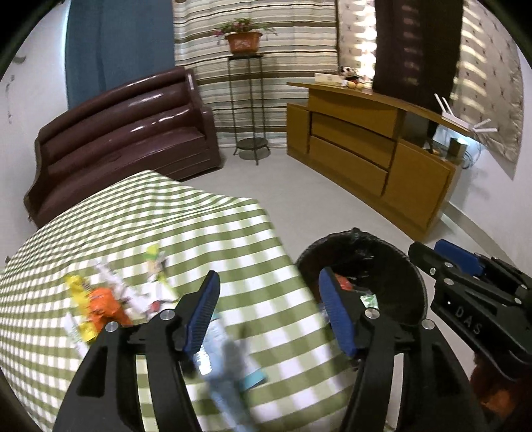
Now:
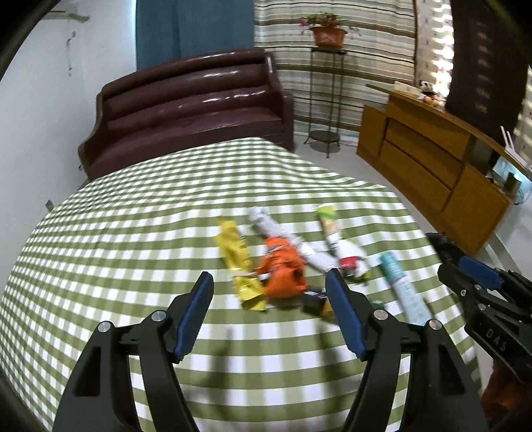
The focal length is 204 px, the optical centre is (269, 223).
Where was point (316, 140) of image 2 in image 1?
[243, 149]
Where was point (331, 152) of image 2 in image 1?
[261, 158]
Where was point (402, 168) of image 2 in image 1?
[333, 160]
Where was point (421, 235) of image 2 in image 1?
[278, 253]
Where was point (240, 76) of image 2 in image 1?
[164, 99]
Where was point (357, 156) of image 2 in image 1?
[288, 157]
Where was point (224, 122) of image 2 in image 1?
[150, 149]
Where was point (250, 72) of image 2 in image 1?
[172, 93]
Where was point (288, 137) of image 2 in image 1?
[213, 153]
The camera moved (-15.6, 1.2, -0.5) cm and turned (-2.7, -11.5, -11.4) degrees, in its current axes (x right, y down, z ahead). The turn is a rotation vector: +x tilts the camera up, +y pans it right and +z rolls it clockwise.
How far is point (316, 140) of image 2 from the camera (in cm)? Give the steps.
In image 1: (243, 149)
Lens distortion: too large to triangulate
Depth by eye ~ 163.7 cm
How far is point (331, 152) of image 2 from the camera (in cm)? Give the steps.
In image 1: (261, 158)
Lens distortion: too large to triangulate
Depth by eye ~ 168.3 cm
